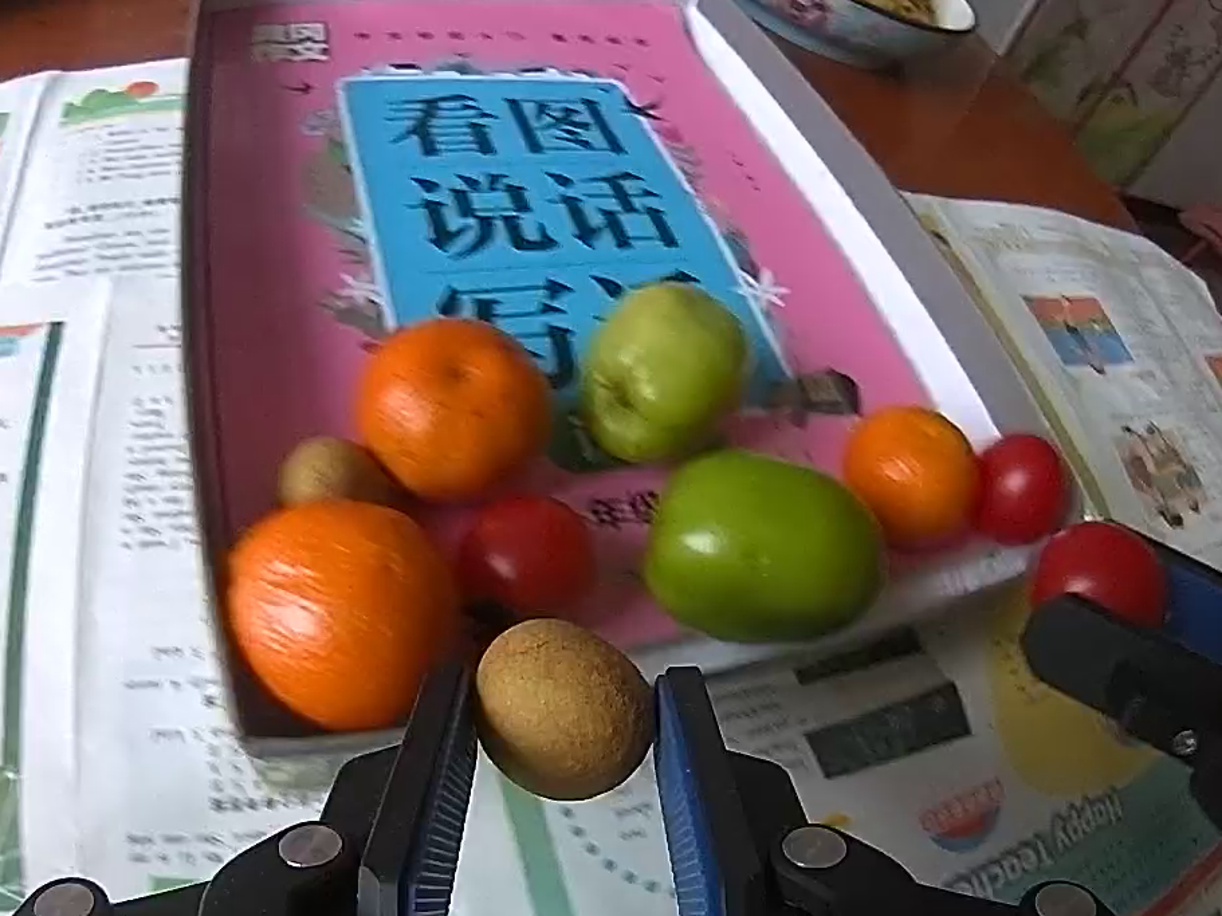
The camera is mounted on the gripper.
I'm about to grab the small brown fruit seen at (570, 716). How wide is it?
I'd put it at 0.027 m.
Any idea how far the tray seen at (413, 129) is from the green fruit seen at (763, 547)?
Best guess: 0.193 m.
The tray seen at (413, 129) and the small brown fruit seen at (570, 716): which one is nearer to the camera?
The nearer one is the small brown fruit.
